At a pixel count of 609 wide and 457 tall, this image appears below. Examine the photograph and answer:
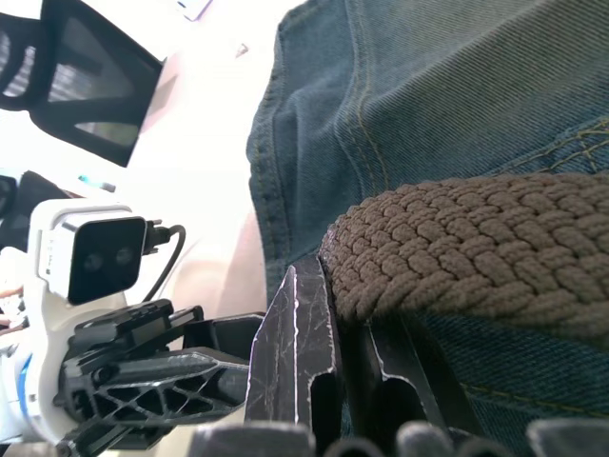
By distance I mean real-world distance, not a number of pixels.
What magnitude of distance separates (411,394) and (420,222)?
3.0 cm

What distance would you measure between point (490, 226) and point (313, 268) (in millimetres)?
34

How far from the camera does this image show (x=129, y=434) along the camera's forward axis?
0.15m

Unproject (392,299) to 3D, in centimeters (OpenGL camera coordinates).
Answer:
(1.5, -1.2, -6.2)

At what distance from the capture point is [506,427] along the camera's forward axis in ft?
0.33

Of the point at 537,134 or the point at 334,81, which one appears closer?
the point at 537,134

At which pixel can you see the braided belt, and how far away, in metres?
[456,247], 0.062 metres

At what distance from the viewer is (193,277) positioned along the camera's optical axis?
0.28 metres

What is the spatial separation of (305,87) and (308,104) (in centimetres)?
2.5

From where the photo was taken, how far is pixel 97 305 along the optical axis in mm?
183

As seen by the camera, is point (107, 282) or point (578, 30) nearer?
point (578, 30)

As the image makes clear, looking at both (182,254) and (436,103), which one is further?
(182,254)

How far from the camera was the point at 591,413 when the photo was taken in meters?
0.09

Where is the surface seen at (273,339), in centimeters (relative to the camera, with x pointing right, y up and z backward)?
(-0.5, -1.9, -6.4)

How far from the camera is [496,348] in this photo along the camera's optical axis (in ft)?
0.34

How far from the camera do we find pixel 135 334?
0.16 meters

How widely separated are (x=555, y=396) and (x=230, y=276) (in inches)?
7.23

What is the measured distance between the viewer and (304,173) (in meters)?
0.20
